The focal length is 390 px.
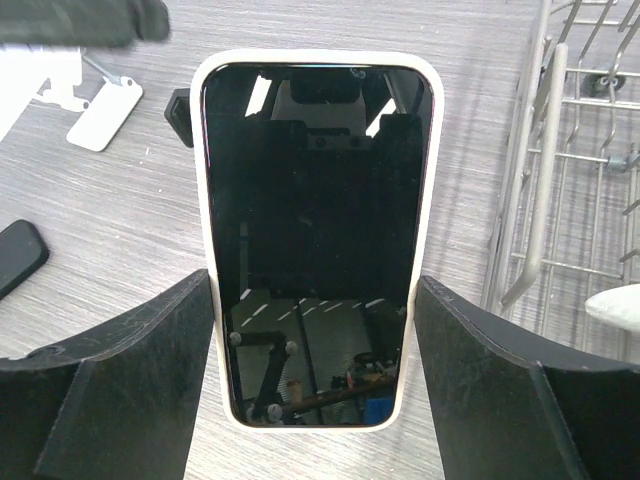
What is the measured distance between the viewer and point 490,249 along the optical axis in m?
0.367

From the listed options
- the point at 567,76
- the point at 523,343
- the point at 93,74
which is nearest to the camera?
the point at 523,343

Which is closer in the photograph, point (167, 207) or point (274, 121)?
point (274, 121)

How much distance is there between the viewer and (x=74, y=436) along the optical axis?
0.210ft

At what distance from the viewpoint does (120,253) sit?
44.3 centimetres

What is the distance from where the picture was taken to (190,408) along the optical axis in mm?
118

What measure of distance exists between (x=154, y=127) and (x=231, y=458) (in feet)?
1.323

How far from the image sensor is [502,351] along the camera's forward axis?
78 mm

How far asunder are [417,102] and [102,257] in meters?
0.438

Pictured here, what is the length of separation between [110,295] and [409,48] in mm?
456

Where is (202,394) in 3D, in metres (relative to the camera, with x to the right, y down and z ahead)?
(-0.112, 0.146, 0.367)

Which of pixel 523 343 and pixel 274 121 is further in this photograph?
pixel 274 121

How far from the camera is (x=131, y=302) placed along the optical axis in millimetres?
417

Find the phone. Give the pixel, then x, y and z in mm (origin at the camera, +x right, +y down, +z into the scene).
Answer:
[315,200], at (-2, -13, 128)

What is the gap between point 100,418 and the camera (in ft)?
0.230

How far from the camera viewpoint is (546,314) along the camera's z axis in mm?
336

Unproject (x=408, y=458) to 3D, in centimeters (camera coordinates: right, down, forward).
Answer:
(7.1, 17.9, 31.8)

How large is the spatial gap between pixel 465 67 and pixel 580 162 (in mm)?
169
